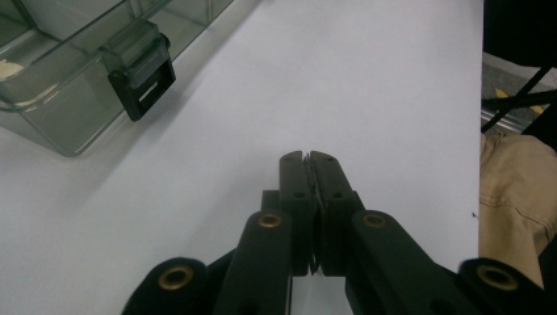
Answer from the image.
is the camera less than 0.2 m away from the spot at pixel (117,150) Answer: yes
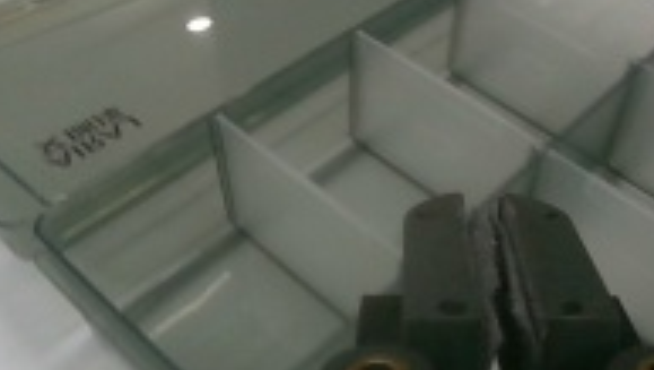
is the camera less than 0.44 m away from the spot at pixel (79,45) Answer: yes
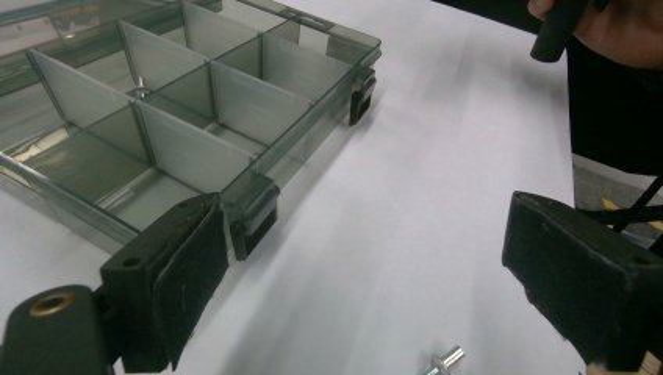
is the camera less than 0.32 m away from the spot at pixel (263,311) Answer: yes
